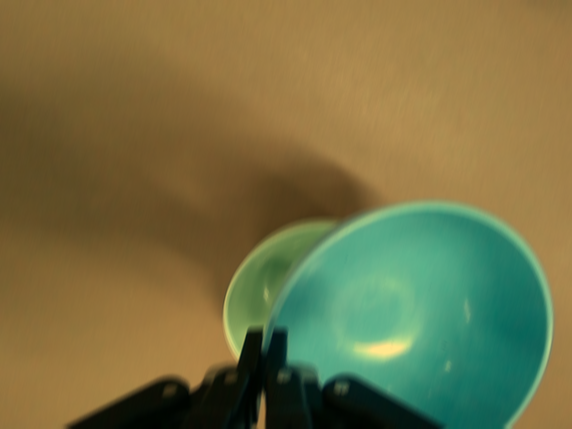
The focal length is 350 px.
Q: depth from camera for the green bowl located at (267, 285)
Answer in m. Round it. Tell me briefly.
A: Looks like 0.26 m.
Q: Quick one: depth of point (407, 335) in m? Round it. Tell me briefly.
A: Approximately 0.20 m.
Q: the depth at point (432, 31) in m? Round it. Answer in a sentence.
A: Point (432, 31) sits about 0.23 m away.
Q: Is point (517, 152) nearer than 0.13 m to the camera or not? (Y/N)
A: N
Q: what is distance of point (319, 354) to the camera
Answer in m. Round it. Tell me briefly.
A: 0.18 m or so.
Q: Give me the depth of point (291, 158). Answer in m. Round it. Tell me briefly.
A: 0.25 m from the camera.
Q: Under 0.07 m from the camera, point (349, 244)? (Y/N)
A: N
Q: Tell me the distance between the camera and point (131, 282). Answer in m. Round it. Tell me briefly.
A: Estimated at 0.28 m.
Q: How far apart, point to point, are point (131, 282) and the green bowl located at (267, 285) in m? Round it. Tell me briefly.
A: Straight line: 0.11 m.
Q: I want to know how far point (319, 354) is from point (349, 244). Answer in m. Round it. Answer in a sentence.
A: It's about 0.06 m.
